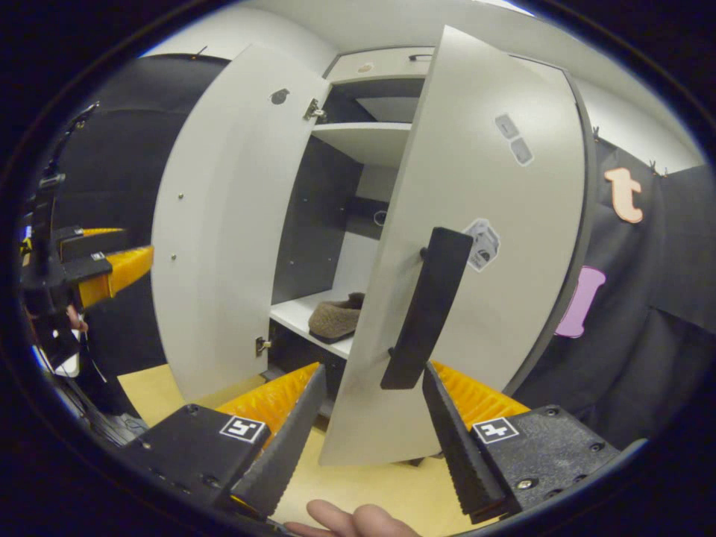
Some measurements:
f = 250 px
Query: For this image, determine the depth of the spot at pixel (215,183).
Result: 303 millimeters, roughly.
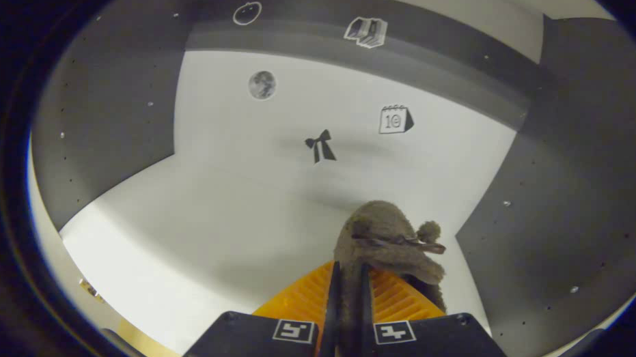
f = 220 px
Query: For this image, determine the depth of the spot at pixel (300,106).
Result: 254 millimeters, roughly.
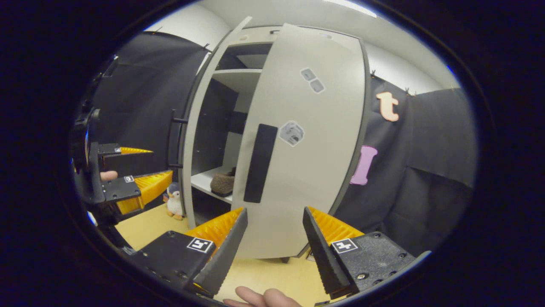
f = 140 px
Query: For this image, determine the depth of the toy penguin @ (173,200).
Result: 512 millimeters, roughly.
